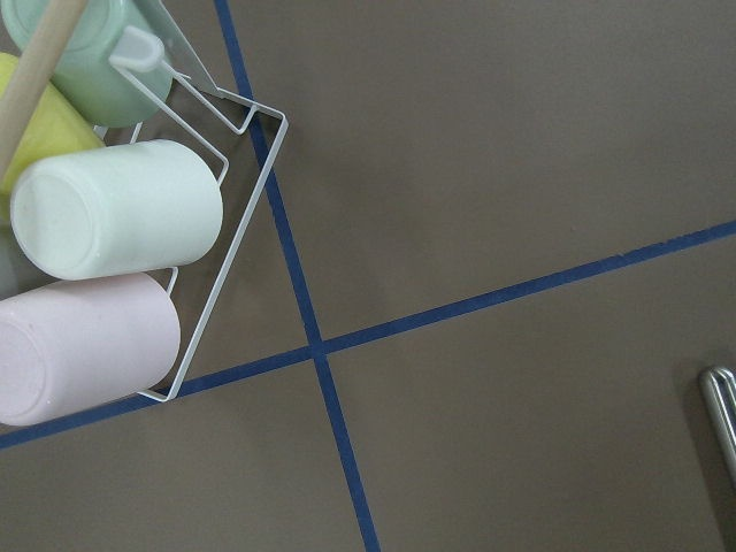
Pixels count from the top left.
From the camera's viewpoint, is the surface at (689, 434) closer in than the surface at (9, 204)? no
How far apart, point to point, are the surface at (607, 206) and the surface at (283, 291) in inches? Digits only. 9.8
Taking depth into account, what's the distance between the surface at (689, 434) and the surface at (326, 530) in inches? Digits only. 10.6
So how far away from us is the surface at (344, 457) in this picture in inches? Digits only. 15.2
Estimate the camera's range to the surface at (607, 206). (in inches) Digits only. 15.6
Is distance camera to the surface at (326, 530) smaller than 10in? no
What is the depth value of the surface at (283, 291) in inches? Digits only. 15.6
